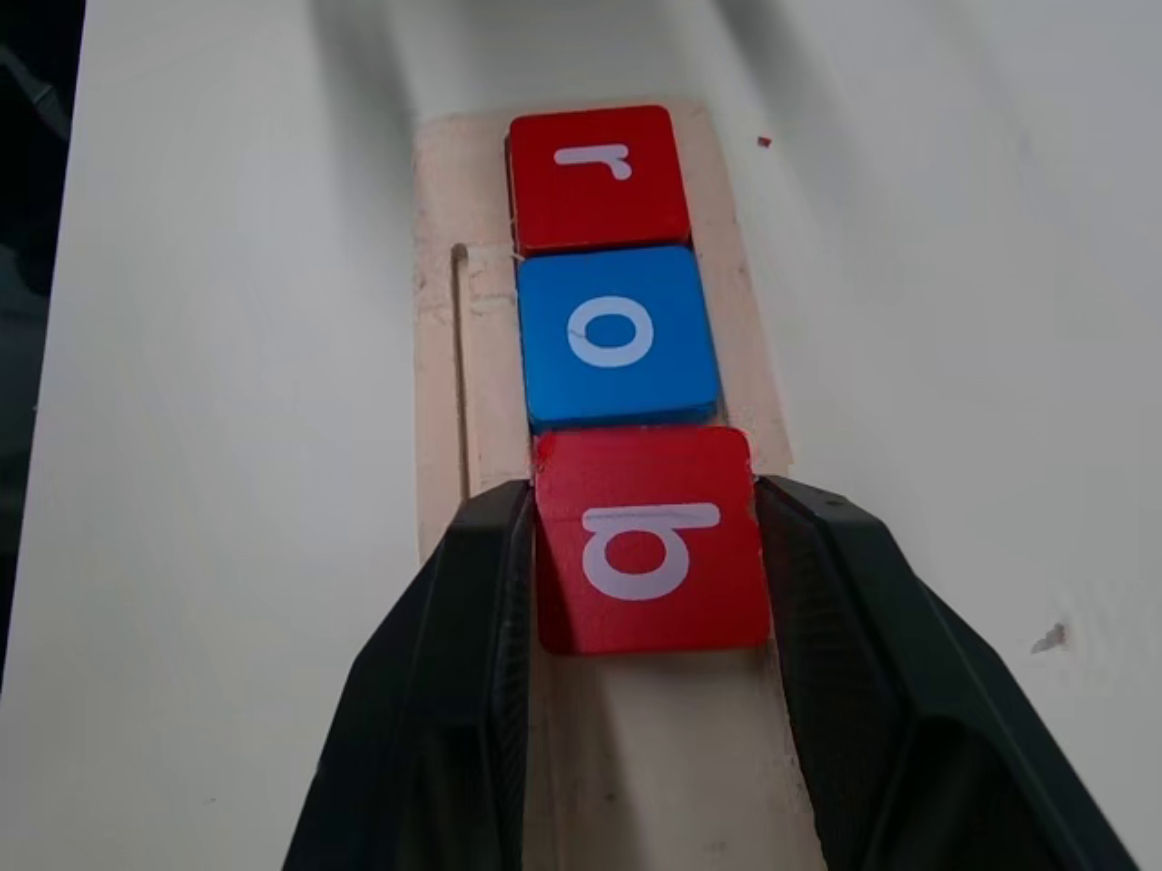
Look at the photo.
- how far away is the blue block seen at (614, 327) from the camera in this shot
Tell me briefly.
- The blue block seen at (614, 327) lies at roughly 109 mm from the camera.
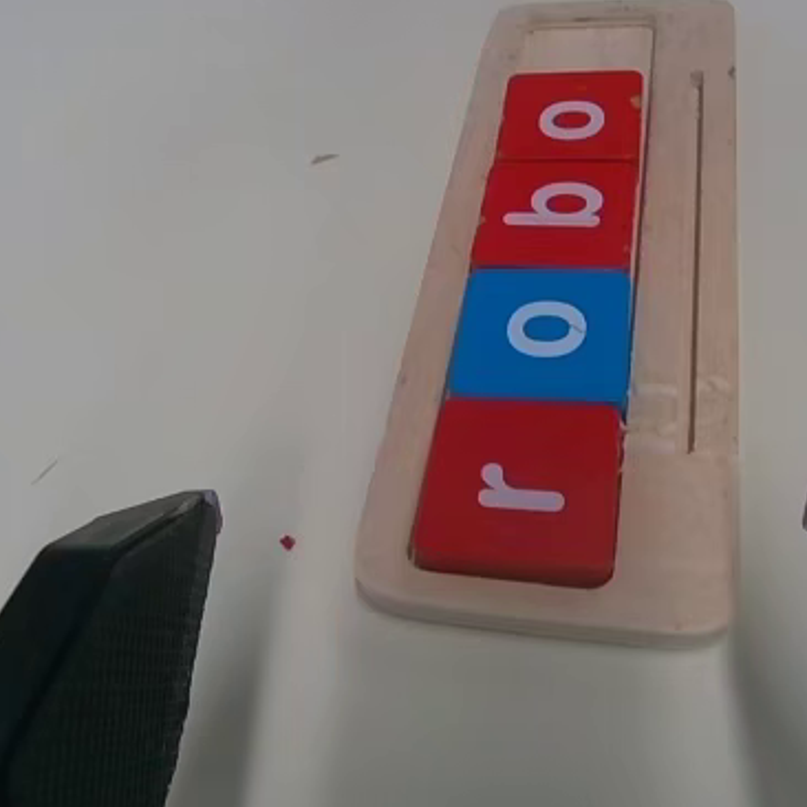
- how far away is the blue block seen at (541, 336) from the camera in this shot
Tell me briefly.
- The blue block seen at (541, 336) lies at roughly 144 mm from the camera.
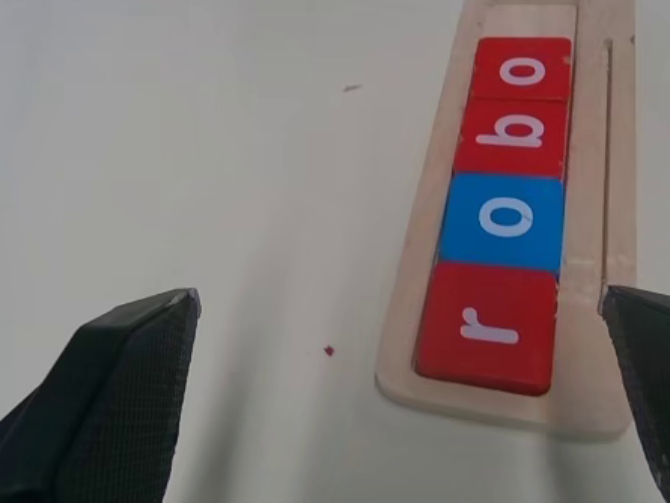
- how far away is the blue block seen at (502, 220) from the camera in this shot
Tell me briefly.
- The blue block seen at (502, 220) lies at roughly 148 mm from the camera.
